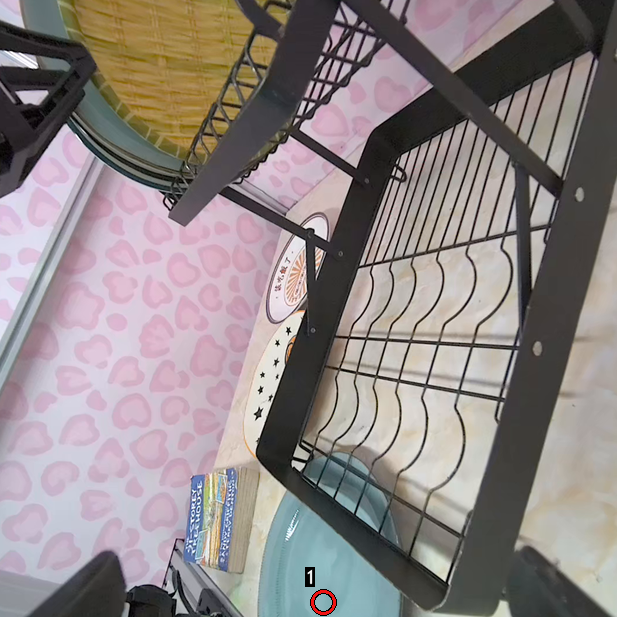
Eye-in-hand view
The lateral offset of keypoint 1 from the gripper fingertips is 16mm to the right.
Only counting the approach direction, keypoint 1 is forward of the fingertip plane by 175mm.
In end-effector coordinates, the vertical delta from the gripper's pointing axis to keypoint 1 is 290mm down.
